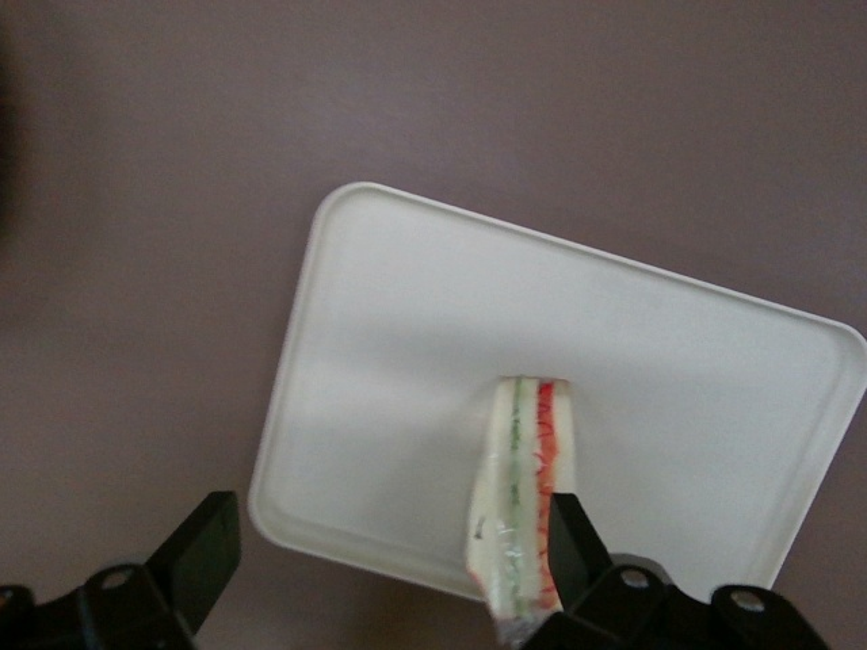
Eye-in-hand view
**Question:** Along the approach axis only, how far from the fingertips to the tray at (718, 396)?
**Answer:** Approximately 0.190m.

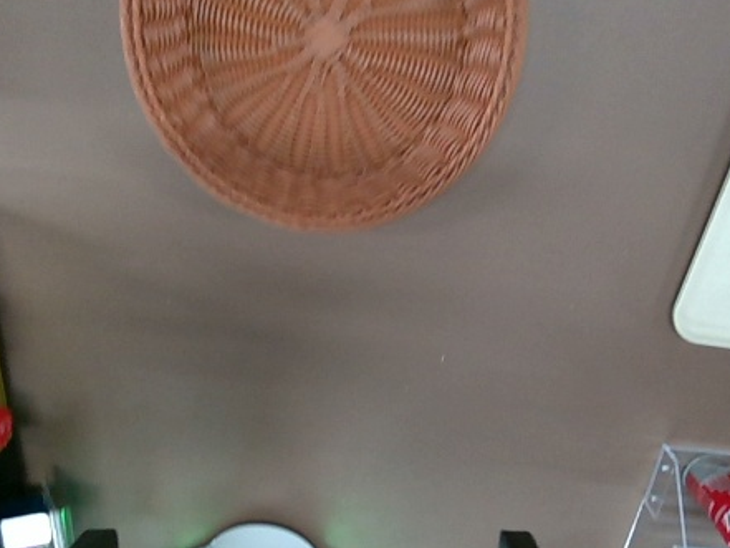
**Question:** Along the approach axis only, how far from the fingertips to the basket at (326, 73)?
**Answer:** Approximately 0.393m.

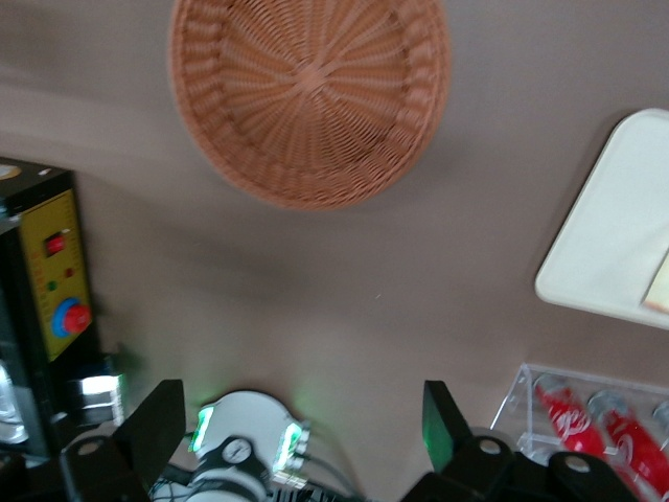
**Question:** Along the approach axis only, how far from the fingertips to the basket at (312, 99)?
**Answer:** Approximately 0.347m.

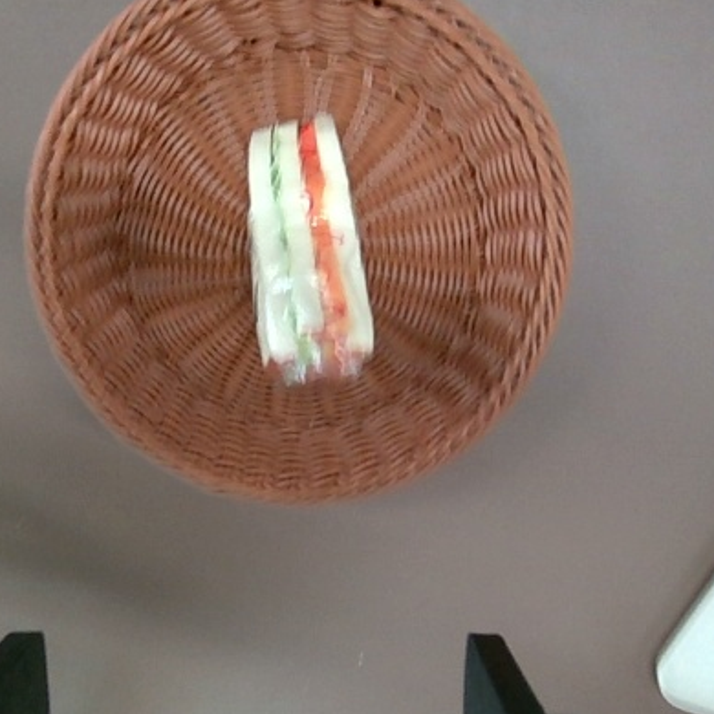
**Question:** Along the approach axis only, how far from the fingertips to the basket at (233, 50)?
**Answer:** Approximately 0.257m.

